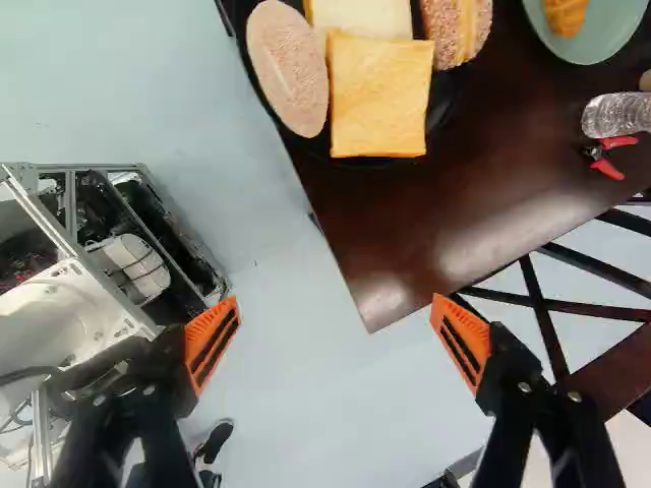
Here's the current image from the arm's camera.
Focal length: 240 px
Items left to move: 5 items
[request] What is the depth value of the golden croissant located at (565,13), in cm?
[reply] 27.0
[request] Please tell me the depth of the pale green plate located at (597,42) as seen from the camera. Use cm.
[reply] 30.7
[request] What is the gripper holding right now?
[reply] The gripper is not holding anything.
[request] Given 70cm, is the point at (363,442) nearer the camera than that? (Y/N)
[reply] N.
[request] Which is farther away in this picture, the table located at (447,215) or the dark plate located at (445,110)?
[reply] table
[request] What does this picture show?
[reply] Two orange-tipped gripper fingers are open near a dark brown tabletop with bread on a dark plate, other items nearby, and a metal-framed machine off to the left.
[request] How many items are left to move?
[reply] There are 5 items left to move.
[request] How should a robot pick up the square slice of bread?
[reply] It should grip the slice gently by its edges so that it doesn't get squashed or torn.
